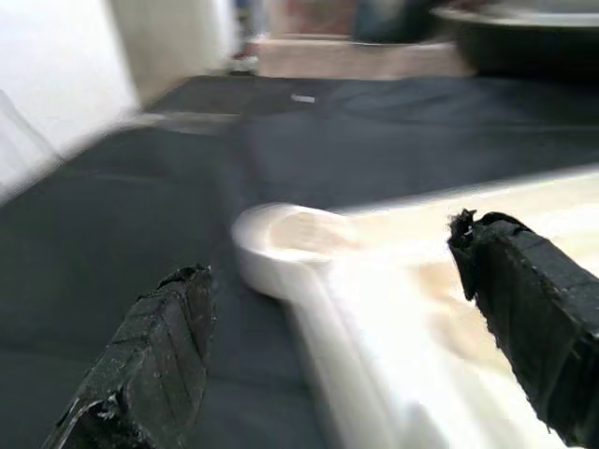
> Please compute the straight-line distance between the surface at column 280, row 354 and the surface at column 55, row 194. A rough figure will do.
Approx. 0.20 metres.
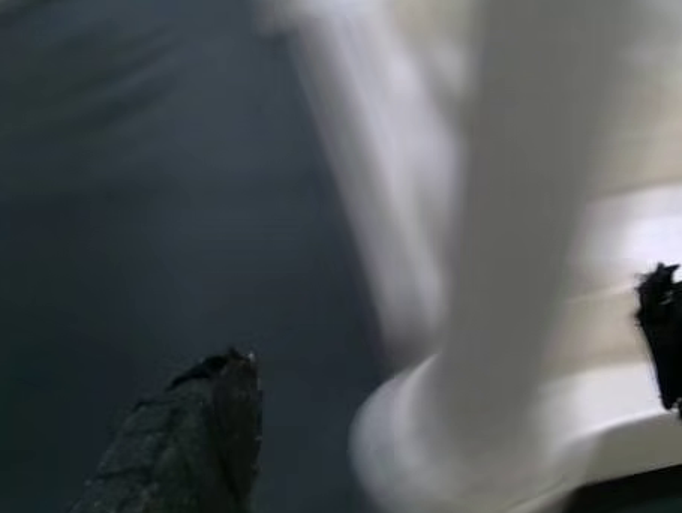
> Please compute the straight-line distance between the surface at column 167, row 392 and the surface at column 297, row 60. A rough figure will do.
Approx. 0.33 metres.
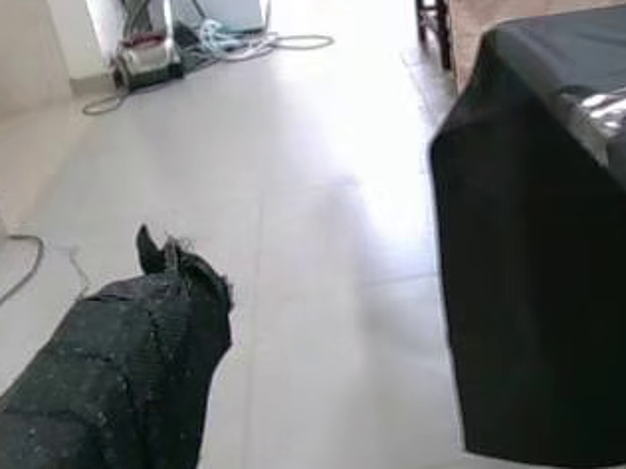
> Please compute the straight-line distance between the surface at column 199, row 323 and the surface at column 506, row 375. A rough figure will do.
Approx. 0.78 metres.
